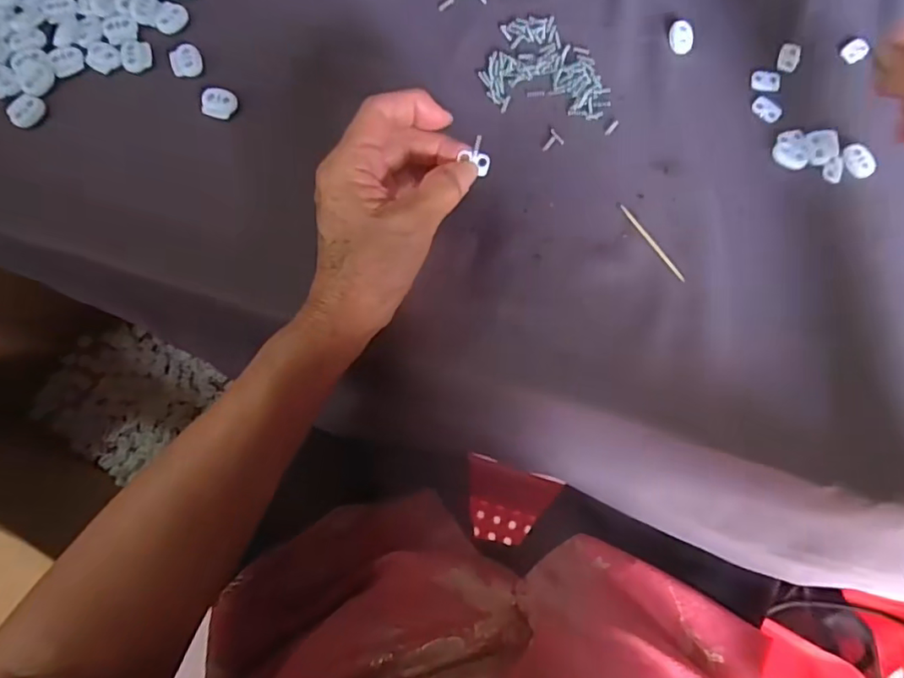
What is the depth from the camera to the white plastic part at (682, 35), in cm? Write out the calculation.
Edge pixels: (681, 19), (681, 55)
Physical span across the view ≈ 2.4 cm
Apparent span = 55 - 19 = 36 px
Focal length ≈ 550 px
Distance = focal length · physical span / apparent span = 550 · 2.4 / 36 = 36.7 cm
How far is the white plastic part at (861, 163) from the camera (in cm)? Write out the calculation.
Edge pixels: (859, 143), (859, 179)
Physical span across the view ≈ 2.3 cm
Apparent span = 179 - 143 = 36 px
Distance = focal length · physical span / apparent span = 550 · 2.3 / 36 = 35.1 cm
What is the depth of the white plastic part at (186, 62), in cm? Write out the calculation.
Edge pixels: (169, 60), (203, 60)
Physical span across the view ≈ 2.2 cm
Apparent span = 203 - 169 = 34 px
Distance = focal length · physical span / apparent span = 550 · 2.2 / 34 = 35.6 cm
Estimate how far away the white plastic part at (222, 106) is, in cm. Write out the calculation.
Edge pixels: (200, 104), (238, 104)
Physical span across the view ≈ 2.5 cm
Apparent span = 238 - 200 = 38 px
Distance = focal length · physical span / apparent span = 550 · 2.5 / 38 = 36.2 cm
